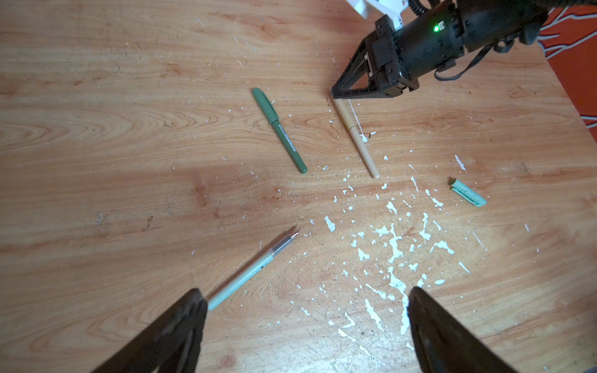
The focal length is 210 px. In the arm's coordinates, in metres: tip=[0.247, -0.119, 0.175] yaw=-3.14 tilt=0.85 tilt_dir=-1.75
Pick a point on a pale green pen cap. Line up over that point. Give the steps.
Pale green pen cap: pixel (467, 193)
Where the gripper would land: (273, 278)
Error right in the image ≈ 0.294 m
Error up in the image ≈ 0.110 m
Image right, in the arm's axes = (cos(yaw), sin(yaw)) = (cos(-3.14), sin(-3.14)) = (-1.000, -0.002)
Image up, in the arm's axes = (-sin(yaw), cos(yaw)) = (0.002, -1.000)
Move = error right × image right + error up × image up = 0.294 × (-1.000, -0.002) + 0.110 × (0.002, -1.000) = (-0.294, -0.111) m
New position = tip + move = (0.247, -0.119) + (-0.294, -0.111) = (-0.047, -0.230) m
Distance to move = √((-0.294)² + (-0.111)²) = 0.314 m
Lined up before the move (within 0.02 m)? 0.314 ≥ 0.02, so no
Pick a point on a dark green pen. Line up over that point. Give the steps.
Dark green pen: pixel (260, 96)
Where the gripper would land: (273, 278)
Error right in the image ≈ -0.031 m
Error up in the image ≈ 0.228 m
Image right, in the arm's axes = (cos(yaw), sin(yaw)) = (cos(-3.14), sin(-3.14)) = (-1.000, -0.002)
Image up, in the arm's axes = (-sin(yaw), cos(yaw)) = (0.002, -1.000)
Move = error right × image right + error up × image up = -0.031 × (-1.000, -0.002) + 0.228 × (0.002, -1.000) = (0.031, -0.228) m
New position = tip + move = (0.247, -0.119) + (0.031, -0.228) = (0.278, -0.347) m
Distance to move = √(0.031² + (-0.228)²) = 0.230 m
Lined up before the move (within 0.02 m)? 0.230 ≥ 0.02, so no
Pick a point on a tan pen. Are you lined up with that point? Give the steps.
Tan pen: pixel (340, 108)
Where the gripper would land: (273, 278)
Error right in the image ≈ 0.096 m
Error up in the image ≈ 0.233 m
Image right, in the arm's axes = (cos(yaw), sin(yaw)) = (cos(-3.14), sin(-3.14)) = (-1.000, -0.002)
Image up, in the arm's axes = (-sin(yaw), cos(yaw)) = (0.002, -1.000)
Move = error right × image right + error up × image up = 0.096 × (-1.000, -0.002) + 0.233 × (0.002, -1.000) = (-0.096, -0.233) m
New position = tip + move = (0.247, -0.119) + (-0.096, -0.233) = (0.151, -0.352) m
Distance to move = √((-0.096)² + (-0.233)²) = 0.252 m
Lined up (within 0.02 m)? 0.252 ≥ 0.02, so no
